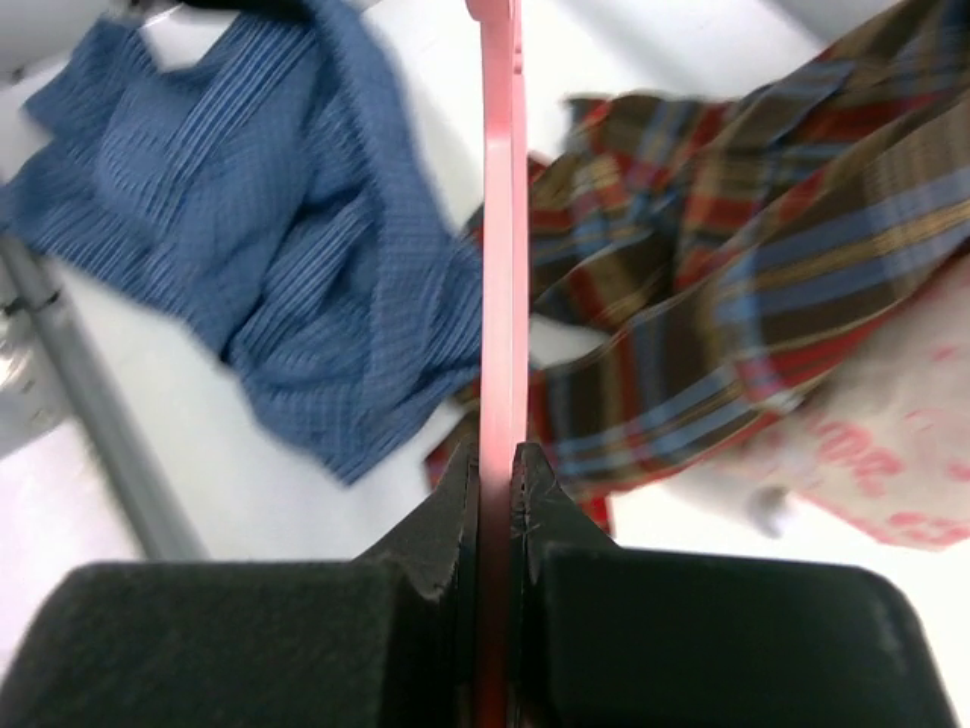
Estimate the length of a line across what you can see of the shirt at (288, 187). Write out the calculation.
Physical span: about 20.8 cm
Opposite edges: (185, 323), (388, 58)
Span in the image = sqrt((388 - 185)^2 + (323 - 58)^2) = 334 px
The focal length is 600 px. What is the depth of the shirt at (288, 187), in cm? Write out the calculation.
Depth = focal length * physical span / span in the image = 600 * 20.8 / 334 = 37.4 cm
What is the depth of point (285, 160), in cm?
36.3
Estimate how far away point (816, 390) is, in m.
0.236
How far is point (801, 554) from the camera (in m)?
0.414
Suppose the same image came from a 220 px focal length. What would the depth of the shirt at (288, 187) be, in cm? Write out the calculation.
Depth = focal length * physical span / span in the image = 220 * 20.8 / 334 = 13.7 cm
